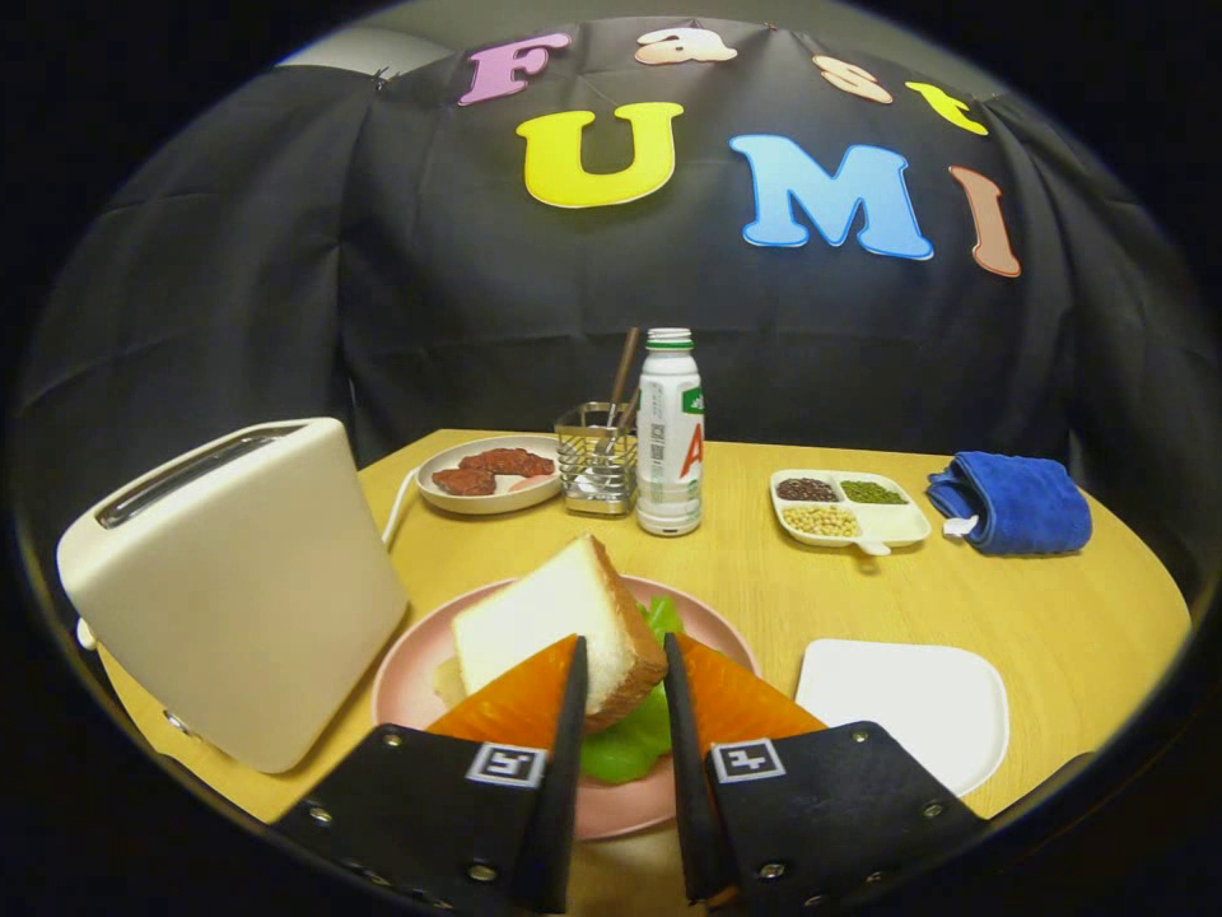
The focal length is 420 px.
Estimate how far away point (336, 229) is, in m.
0.63
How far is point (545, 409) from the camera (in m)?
0.76
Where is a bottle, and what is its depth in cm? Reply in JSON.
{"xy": [670, 412], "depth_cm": 34.6}
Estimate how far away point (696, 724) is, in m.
0.08
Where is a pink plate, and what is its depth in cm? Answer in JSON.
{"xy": [409, 660], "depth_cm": 20.1}
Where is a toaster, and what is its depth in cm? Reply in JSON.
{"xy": [285, 609], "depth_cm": 14.3}
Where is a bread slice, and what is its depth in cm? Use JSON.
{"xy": [568, 600], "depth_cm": 15.5}
